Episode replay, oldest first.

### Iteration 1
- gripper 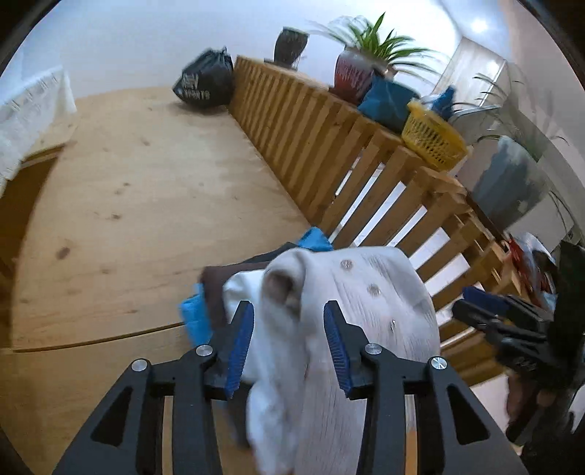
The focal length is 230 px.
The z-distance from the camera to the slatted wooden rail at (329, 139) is 0.432 m.
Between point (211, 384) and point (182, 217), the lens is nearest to point (211, 384).
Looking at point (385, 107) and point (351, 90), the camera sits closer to point (385, 107).

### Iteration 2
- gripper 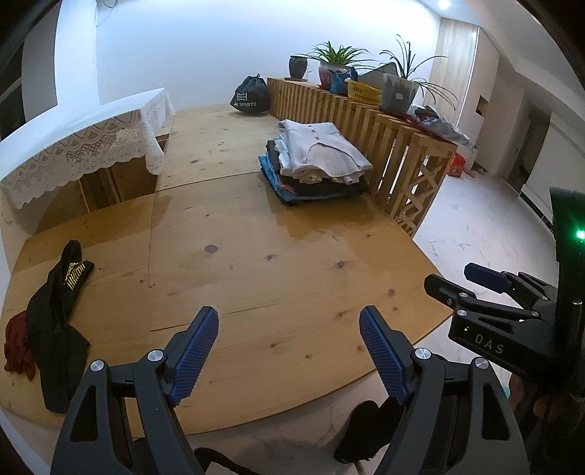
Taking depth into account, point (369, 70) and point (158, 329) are 1.010 m apart.
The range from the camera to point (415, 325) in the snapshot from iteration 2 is 0.376 m.
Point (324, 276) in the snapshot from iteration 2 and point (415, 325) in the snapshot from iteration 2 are 0.213 m apart.
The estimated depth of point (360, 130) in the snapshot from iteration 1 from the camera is 0.367 m.
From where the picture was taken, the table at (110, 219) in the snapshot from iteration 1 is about 0.329 m away.
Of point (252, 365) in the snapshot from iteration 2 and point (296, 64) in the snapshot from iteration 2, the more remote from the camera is point (296, 64) in the snapshot from iteration 2.
